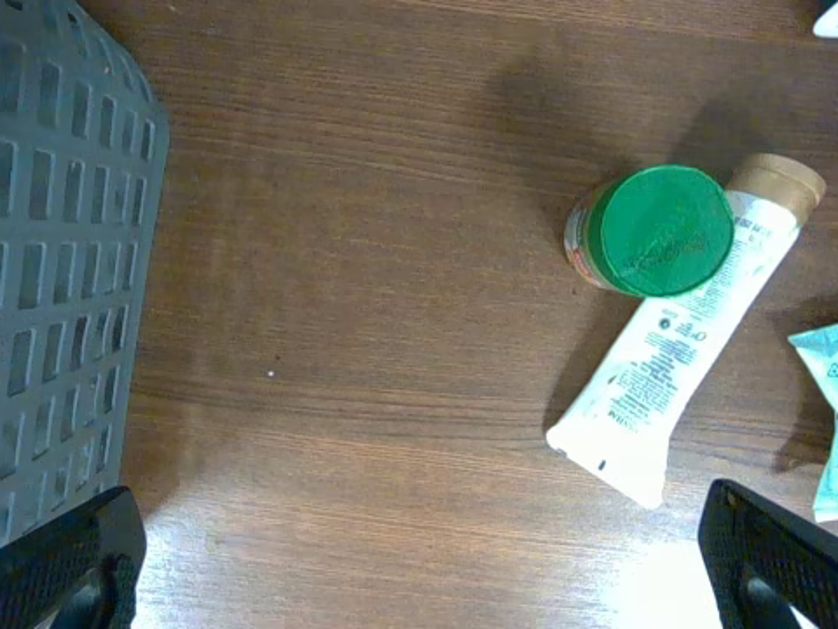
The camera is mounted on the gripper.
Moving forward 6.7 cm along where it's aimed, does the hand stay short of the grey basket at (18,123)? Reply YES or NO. YES
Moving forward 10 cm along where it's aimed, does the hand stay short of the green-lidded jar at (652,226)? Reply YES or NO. YES
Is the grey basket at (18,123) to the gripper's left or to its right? Left
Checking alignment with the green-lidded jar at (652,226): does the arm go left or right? Right
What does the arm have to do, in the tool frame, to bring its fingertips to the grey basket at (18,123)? 14.7 cm to the left; 4.6 cm up; 14.1 cm forward
